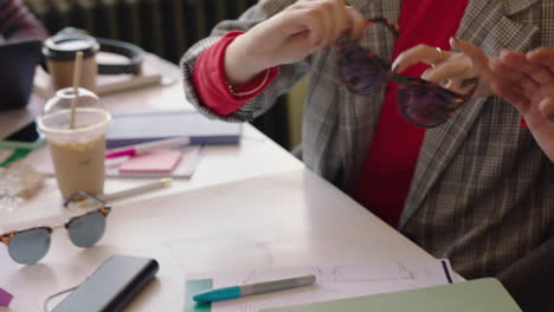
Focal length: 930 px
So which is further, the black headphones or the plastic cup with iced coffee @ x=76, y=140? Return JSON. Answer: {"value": "black headphones"}
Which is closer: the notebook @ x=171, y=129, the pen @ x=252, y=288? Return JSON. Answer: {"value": "pen"}
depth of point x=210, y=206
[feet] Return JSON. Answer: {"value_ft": 4.0}
